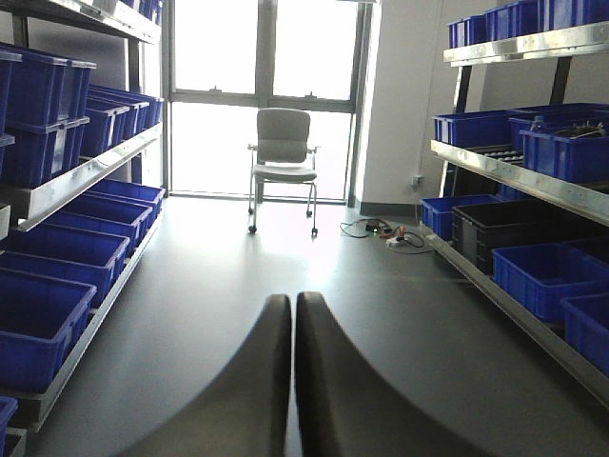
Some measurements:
The spot at <402, 77> and the spot at <588, 189>: which one is nearer to the camera? Answer in JSON. Answer: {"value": "spot at <588, 189>"}
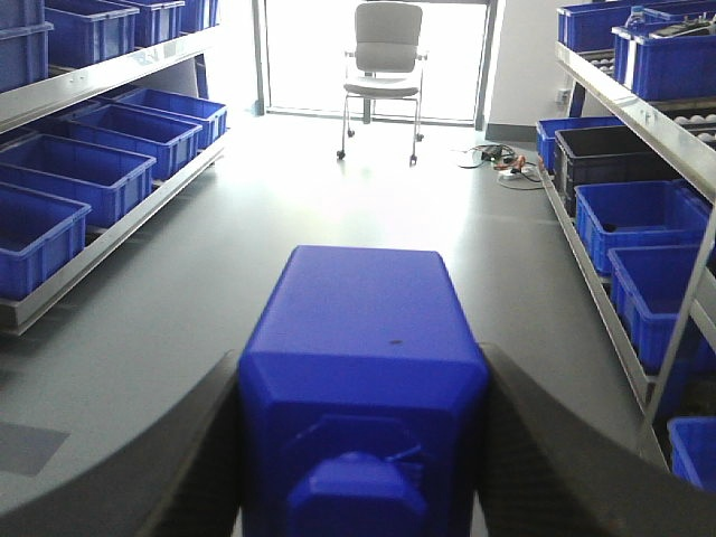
The spot at <232, 239> and the blue block at <365, 326>: which one is nearer to the camera? Answer in JSON. Answer: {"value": "blue block at <365, 326>"}
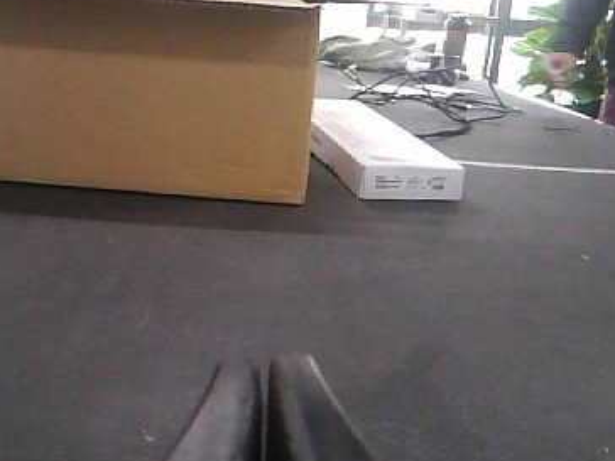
The spot at <355, 411> and the spot at <38, 319>: which one is nearer to the camera? Answer in JSON. Answer: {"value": "spot at <355, 411>"}
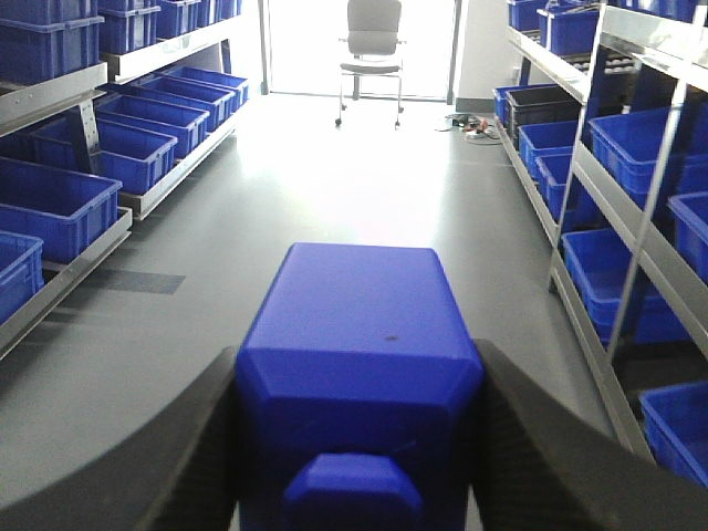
The spot at <498, 222> and the office chair at <373, 45>: which one is nearer to the camera? Answer in JSON. Answer: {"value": "spot at <498, 222>"}
